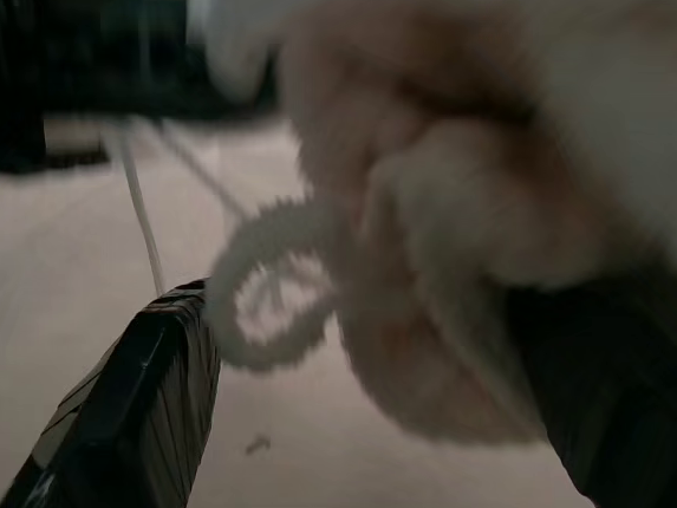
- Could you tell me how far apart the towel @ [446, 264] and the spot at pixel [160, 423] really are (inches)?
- 1.8 in.
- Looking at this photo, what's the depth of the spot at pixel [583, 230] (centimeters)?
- 6.4 cm.
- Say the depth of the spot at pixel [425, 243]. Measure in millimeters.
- 69 mm.
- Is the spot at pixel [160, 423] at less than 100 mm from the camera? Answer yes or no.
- Yes.
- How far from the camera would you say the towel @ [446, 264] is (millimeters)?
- 70 mm.
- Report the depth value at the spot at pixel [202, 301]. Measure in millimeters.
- 79 mm.
